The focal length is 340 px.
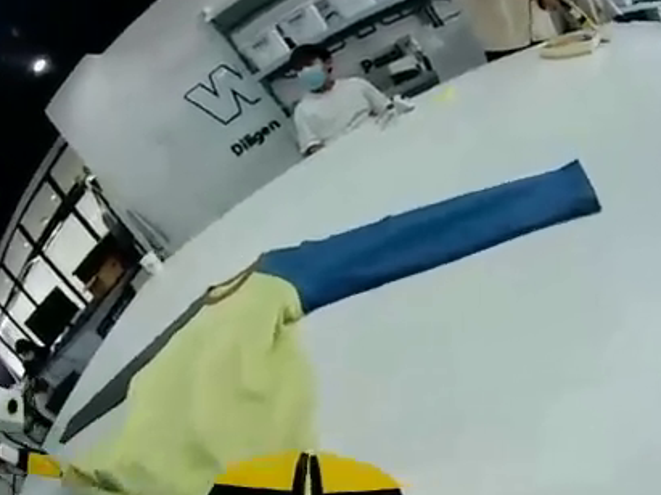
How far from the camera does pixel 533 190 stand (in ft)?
0.923

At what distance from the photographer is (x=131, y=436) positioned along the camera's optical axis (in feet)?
1.030

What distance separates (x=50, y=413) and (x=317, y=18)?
390.0cm

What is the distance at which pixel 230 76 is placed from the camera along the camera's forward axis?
2554 mm

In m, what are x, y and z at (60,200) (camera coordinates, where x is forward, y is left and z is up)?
(3.318, 3.381, 0.761)

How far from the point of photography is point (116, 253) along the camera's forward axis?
2.704 m

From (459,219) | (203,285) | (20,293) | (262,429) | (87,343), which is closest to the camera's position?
(262,429)

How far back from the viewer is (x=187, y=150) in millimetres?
2740

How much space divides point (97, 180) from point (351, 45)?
2481mm

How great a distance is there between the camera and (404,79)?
2074 millimetres

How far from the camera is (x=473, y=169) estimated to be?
1.287 feet

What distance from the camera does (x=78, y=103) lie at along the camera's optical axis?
2308 millimetres

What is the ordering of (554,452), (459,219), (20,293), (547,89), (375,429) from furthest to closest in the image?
1. (20,293)
2. (547,89)
3. (459,219)
4. (375,429)
5. (554,452)

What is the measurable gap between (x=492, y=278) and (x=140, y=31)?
3291 millimetres

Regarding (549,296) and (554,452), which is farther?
(549,296)

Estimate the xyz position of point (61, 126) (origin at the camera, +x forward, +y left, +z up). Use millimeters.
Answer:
(2341, 2463, 1287)

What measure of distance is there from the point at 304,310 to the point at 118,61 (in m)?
3.191

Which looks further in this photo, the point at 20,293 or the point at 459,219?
the point at 20,293

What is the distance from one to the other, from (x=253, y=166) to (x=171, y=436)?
281.6cm

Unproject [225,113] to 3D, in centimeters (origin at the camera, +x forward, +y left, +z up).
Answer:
(268.7, 86.2, 118.6)

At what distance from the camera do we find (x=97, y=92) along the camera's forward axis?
232.6cm

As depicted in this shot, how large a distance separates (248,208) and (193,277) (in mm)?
366

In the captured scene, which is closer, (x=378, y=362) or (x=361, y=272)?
(x=378, y=362)
